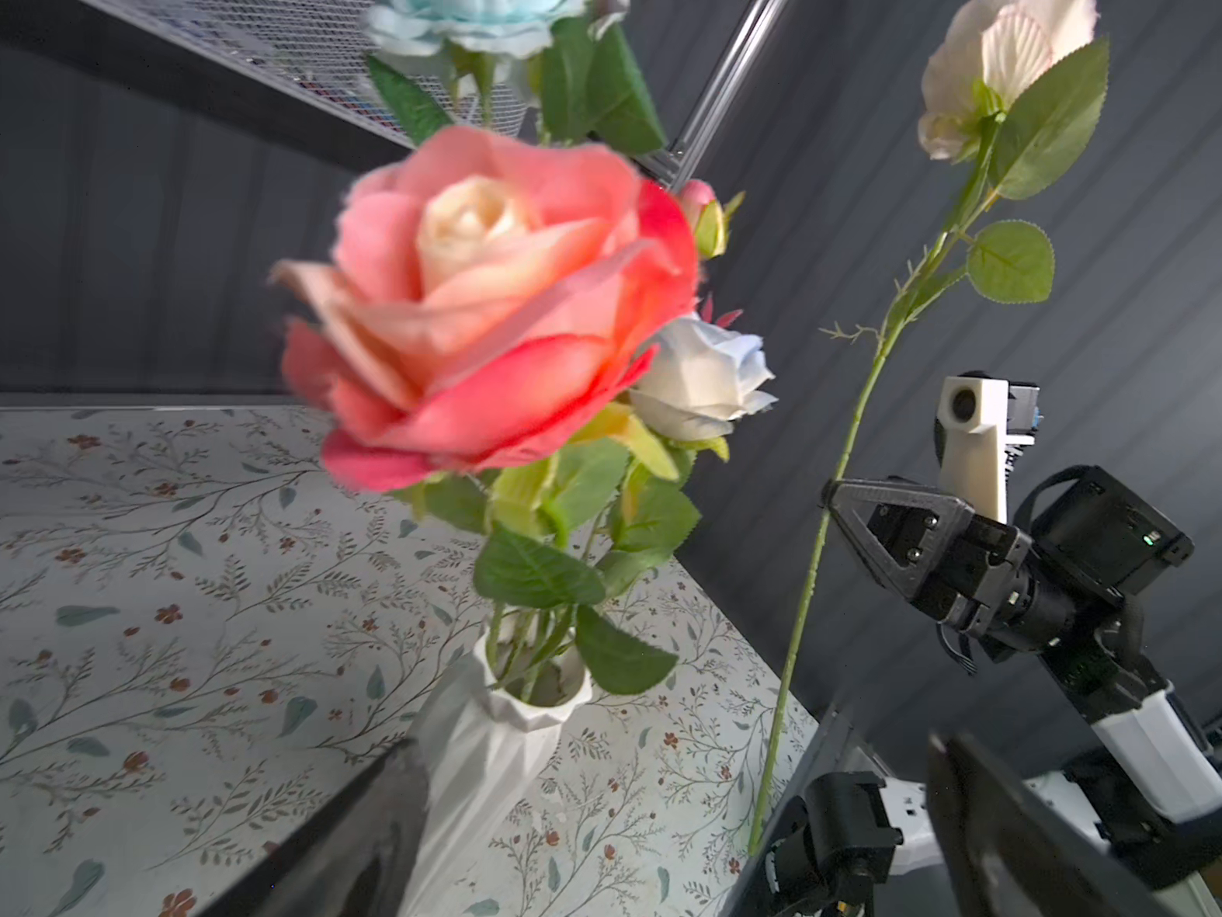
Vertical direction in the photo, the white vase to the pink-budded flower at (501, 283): up.
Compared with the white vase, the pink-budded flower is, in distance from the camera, closer.
